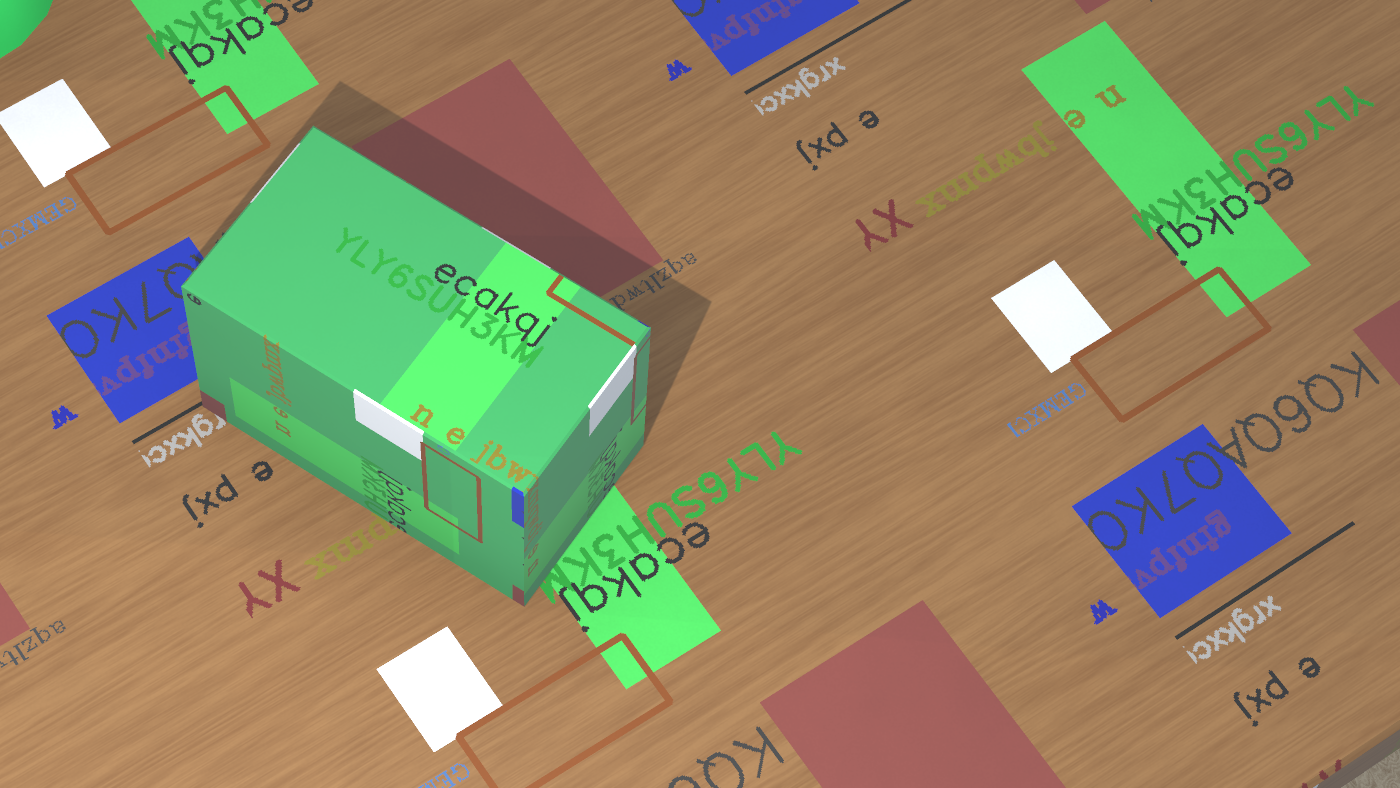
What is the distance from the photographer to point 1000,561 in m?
1.105

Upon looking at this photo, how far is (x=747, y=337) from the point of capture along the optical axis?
1136 mm

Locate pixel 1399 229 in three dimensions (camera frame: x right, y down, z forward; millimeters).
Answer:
(222, -52, 1163)

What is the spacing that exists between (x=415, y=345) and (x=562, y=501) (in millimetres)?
65

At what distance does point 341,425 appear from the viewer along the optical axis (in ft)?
3.479

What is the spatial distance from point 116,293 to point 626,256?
15.9 cm

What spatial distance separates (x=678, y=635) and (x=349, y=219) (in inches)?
6.23

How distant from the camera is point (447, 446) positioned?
102.7 centimetres

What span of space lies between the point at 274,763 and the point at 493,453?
120 mm

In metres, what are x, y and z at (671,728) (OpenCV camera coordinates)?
(-0.008, 0.098, 1.077)

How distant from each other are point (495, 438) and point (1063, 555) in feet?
0.619

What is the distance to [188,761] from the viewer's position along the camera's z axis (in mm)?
1066

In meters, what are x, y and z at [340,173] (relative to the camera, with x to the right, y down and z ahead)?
(-0.105, -0.064, 1.064)

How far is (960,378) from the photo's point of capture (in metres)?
1.133

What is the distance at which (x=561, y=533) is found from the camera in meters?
1.084

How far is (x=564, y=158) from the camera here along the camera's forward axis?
45.73 inches

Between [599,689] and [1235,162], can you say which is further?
[1235,162]

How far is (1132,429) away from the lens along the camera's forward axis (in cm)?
112.7

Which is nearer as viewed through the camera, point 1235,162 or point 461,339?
point 461,339

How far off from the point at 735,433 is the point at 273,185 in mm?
164

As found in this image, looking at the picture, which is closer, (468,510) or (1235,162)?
(468,510)
